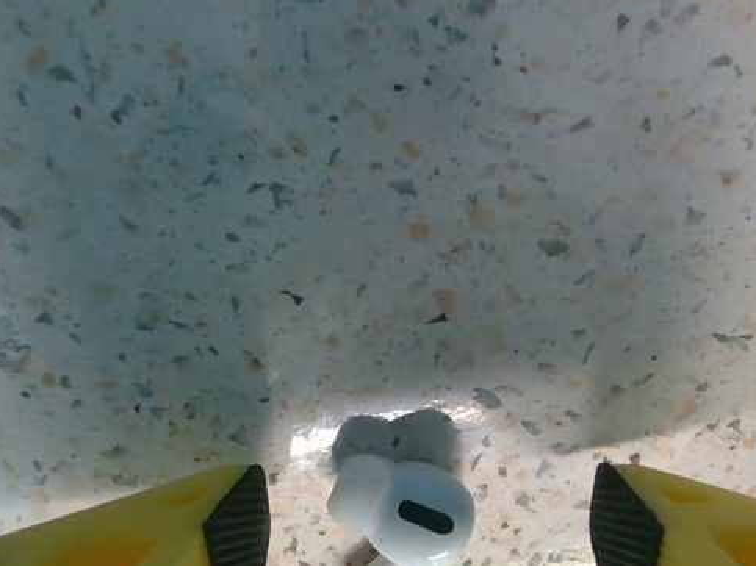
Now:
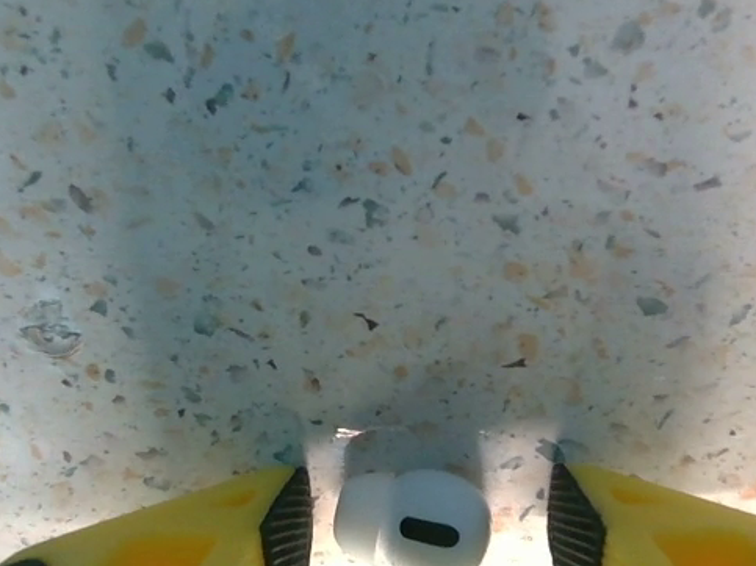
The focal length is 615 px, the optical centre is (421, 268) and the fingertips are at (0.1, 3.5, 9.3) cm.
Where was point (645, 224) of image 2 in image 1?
[531, 170]
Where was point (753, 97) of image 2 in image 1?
[605, 41]
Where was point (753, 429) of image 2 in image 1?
[673, 351]
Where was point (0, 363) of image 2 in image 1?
out of view
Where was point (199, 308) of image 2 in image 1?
[137, 306]
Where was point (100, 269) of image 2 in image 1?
[40, 282]
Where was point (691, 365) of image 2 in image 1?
[601, 297]
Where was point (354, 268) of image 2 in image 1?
[272, 248]
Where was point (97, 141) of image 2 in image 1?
[18, 163]
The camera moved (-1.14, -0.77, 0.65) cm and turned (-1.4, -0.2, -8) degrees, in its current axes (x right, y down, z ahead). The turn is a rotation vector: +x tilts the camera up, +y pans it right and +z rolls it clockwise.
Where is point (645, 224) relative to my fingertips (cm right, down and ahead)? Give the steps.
Match in image 1: (531, 170)
Lens distortion: small
Without the rotation = (531, 170) rotated by (1.4, 0.2, 8) degrees = (547, 171)
Shift in x = 547 - 645 = -98 px
Pixels from centre = 547 - 421 = 126 px
Depth = (focal length * move right - pixels from centre * move ahead) / shift = (615 * (-1.14) - 126 * 0.65) / (-98) = (-701.1 - 81.9) / (-98) = -783 / (-98) = 8.0 cm
Right of the camera = (x - centre x) * depth / focal length = (645 - 421) * 8.0 / 615 = 2.9 cm
Down from the camera = (y - centre y) * depth / focal length = (224 - 268) * 8.0 / 615 = -0.6 cm
Offset = (right, down, depth) - fingertips = (2.9, -0.6, 8.0) - (0.1, 3.5, 9.3) = (2.8, -4.1, -1.3) cm
If I closed now, would that point be between the fingertips? no
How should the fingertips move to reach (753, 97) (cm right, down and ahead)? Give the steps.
Match in image 1: (605, 41)
Lens distortion: small
Without the rotation = (605, 41) rotated by (1.4, 0.2, 8) degrees = (640, 52)
Shift in x = 640 - 753 = -113 px
Pixels from centre = 640 - 421 = 219 px
Depth = (focal length * move right - pixels from centre * move ahead) / shift = (615 * (-1.14) - 219 * 0.65) / (-113) = (-701.1 - 142.35) / (-113) = -843.45 / (-113) = 7.5 cm
Right of the camera = (x - centre x) * depth / focal length = (753 - 421) * 7.5 / 615 = 4.0 cm
Down from the camera = (y - centre y) * depth / focal length = (97 - 268) * 7.5 / 615 = -2.1 cm
Offset = (right, down, depth) - fingertips = (4.0, -2.1, 7.5) - (0.1, 3.5, 9.3) = (3.9, -5.6, -1.8) cm
If I closed now, would that point be between the fingertips? no
